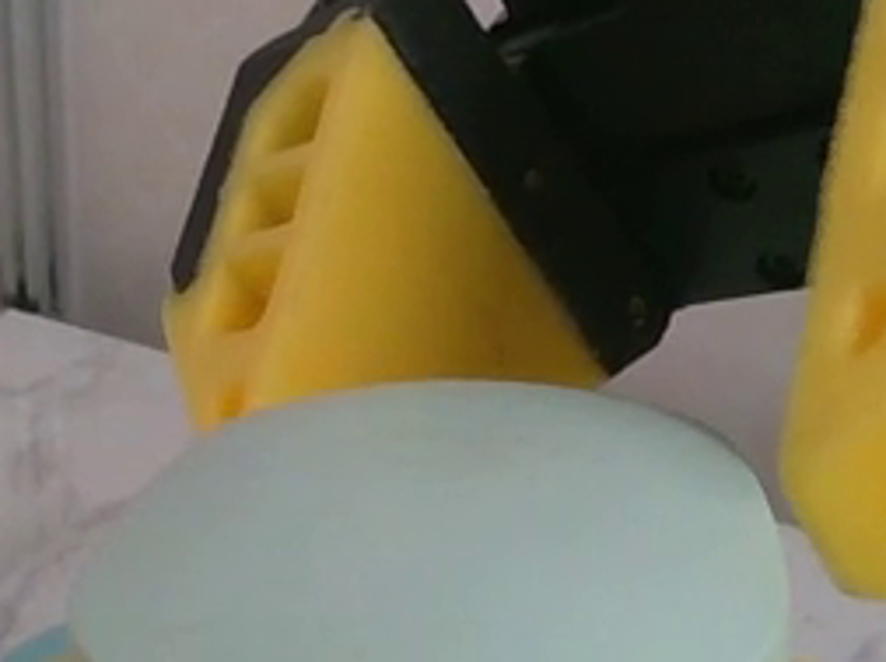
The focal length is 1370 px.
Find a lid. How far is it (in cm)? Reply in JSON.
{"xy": [432, 649], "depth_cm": 6.2}
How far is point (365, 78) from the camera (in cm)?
15.4
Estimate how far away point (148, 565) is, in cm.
7.1
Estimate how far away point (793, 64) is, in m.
0.161
